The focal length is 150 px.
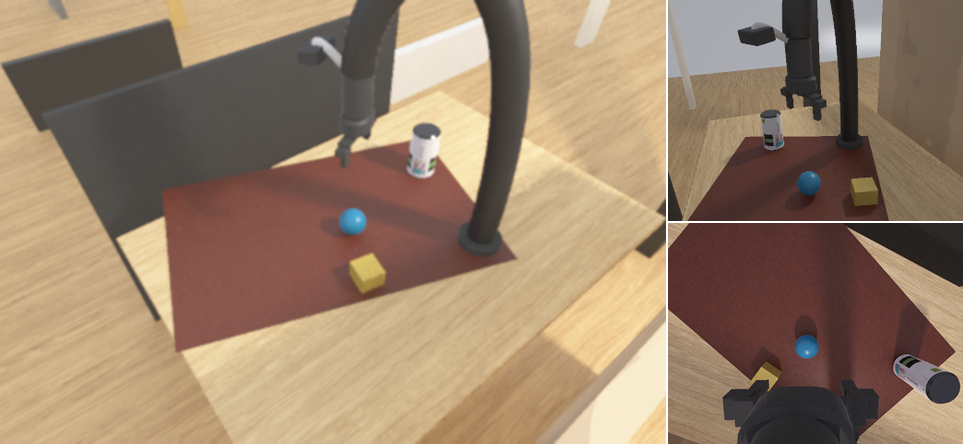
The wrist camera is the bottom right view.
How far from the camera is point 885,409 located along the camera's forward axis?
0.410m

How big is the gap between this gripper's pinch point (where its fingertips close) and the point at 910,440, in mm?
470

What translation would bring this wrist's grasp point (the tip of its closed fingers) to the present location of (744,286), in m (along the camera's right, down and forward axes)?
(-0.160, -0.173, 0.186)

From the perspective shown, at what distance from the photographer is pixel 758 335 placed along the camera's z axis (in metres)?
0.373

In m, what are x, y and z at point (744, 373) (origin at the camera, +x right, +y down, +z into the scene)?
(-0.188, 0.106, 0.386)

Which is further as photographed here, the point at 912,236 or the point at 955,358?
the point at 912,236

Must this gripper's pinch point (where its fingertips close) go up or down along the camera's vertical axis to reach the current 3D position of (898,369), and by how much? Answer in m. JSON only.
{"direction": "down", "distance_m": 0.030}

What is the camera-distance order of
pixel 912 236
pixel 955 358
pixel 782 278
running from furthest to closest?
pixel 912 236 → pixel 955 358 → pixel 782 278

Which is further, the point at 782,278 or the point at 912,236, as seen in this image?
the point at 912,236

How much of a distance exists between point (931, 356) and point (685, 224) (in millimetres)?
689

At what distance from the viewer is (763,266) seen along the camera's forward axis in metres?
0.349

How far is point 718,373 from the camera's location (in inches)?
15.24

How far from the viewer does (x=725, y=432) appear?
1.352ft

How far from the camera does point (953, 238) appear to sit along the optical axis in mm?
493

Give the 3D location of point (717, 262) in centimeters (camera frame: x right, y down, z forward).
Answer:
(-23.3, -16.8, 34.5)

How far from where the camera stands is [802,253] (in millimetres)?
346

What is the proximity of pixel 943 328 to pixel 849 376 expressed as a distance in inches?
10.94

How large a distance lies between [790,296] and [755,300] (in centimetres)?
8.9

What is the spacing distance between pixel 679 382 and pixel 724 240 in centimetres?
38.3

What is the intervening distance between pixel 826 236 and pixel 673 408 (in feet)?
1.984

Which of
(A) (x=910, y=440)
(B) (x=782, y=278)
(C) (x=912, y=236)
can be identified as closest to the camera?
(B) (x=782, y=278)

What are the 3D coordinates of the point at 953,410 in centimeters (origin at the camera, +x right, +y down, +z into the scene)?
(39.6, 22.2, 41.7)

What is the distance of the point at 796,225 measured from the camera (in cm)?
33.7

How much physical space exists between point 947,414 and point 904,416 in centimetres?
12.6

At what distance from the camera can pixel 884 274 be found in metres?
0.357

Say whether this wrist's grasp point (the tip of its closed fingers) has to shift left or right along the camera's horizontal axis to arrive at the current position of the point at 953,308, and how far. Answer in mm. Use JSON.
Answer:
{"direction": "right", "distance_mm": 368}
